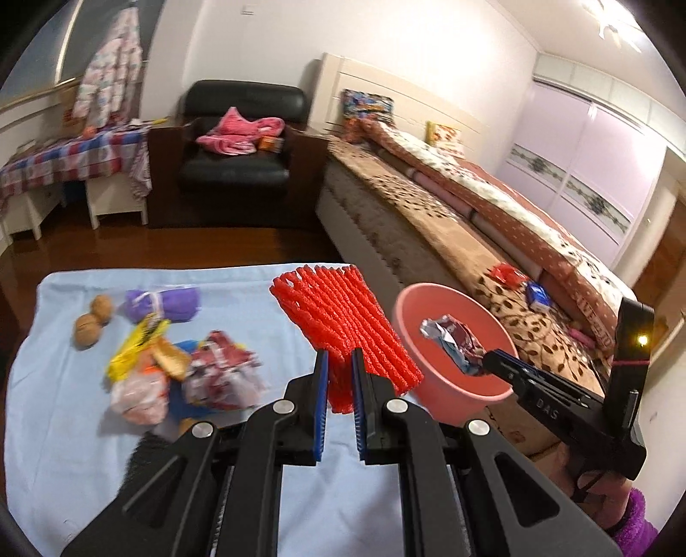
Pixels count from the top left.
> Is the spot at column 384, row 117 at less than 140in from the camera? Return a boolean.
True
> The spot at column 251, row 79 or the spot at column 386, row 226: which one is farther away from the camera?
spot at column 251, row 79
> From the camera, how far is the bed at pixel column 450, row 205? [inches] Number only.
36.5
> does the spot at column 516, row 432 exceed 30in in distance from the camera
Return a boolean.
False
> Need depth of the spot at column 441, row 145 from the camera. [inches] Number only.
72.9
